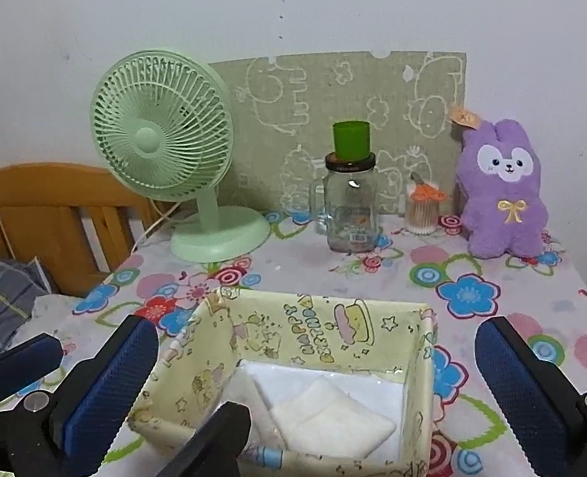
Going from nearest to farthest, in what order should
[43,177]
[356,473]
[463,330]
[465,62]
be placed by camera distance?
[356,473] → [463,330] → [465,62] → [43,177]

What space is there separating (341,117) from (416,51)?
0.170 m

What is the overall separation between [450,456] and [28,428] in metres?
0.311

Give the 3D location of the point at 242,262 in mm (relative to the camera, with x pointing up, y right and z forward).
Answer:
(-37, -77, 582)

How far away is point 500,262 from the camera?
1.630 feet

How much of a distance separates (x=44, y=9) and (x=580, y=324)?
3.743 feet

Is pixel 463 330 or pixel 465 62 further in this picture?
pixel 465 62

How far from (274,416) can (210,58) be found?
0.581 meters

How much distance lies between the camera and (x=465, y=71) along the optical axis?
1.738ft

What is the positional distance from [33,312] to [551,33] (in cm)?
119.3

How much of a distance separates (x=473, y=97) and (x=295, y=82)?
299mm

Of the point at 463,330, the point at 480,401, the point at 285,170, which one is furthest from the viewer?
the point at 285,170

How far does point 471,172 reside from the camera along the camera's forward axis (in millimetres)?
524

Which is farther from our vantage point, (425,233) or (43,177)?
(43,177)

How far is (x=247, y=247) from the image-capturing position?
61.0 cm

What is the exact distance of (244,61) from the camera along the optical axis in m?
0.610

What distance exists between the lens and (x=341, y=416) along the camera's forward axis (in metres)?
0.288

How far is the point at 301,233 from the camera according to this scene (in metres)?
0.644

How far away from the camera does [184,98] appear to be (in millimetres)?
432

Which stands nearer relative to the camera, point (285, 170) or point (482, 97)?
point (482, 97)

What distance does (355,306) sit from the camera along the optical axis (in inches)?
12.45

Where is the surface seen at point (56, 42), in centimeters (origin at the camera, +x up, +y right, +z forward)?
(42.4, -54.3, 65.8)

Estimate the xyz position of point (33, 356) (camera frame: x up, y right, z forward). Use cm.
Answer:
(-5.7, -12.2, 14.4)
